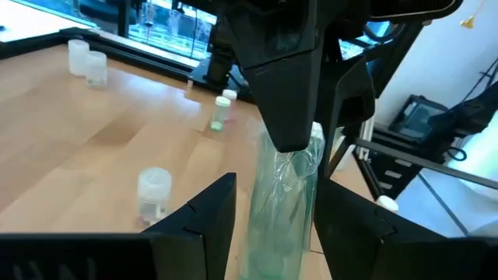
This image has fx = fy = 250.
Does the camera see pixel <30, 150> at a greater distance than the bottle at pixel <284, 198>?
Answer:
yes
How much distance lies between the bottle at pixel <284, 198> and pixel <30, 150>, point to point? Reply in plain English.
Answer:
Looks like 14 in.
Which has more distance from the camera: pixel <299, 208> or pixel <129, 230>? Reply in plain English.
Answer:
I think pixel <129, 230>.
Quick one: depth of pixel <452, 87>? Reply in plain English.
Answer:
118 in.
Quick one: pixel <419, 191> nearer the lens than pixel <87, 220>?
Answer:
no
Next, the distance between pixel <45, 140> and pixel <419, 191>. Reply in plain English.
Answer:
Roughly 102 in in a straight line.
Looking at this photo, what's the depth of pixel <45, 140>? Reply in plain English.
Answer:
Around 13 in.
